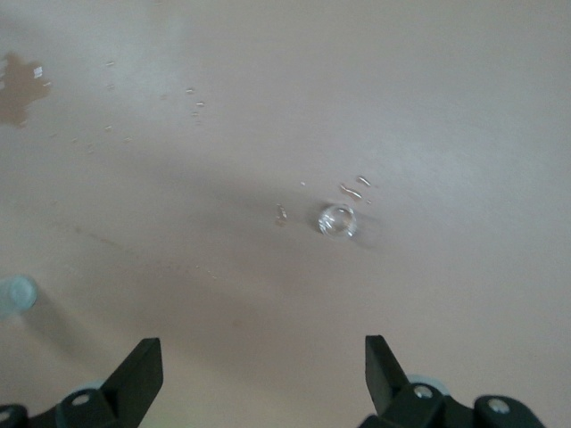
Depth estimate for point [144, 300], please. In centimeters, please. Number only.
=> 63.2
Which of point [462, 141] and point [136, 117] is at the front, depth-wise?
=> point [462, 141]
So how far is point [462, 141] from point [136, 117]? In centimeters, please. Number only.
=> 52.9
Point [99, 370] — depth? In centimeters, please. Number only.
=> 67.0
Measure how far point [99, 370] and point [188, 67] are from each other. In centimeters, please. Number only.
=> 59.5
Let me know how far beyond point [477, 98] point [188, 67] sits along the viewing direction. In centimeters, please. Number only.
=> 8.2
